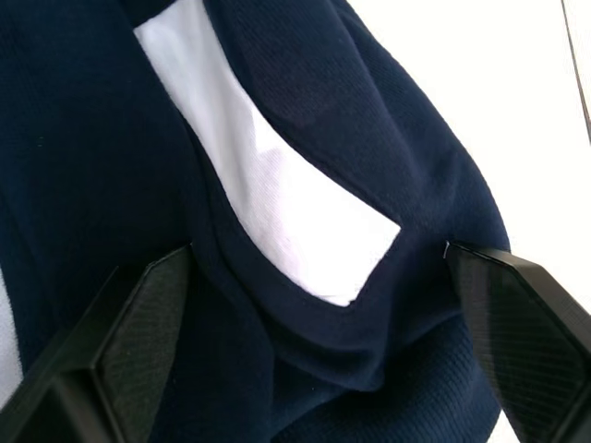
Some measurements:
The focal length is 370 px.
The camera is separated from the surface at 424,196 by 95 millimetres.
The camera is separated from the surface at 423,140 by 97 millimetres.
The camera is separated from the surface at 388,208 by 92 millimetres.
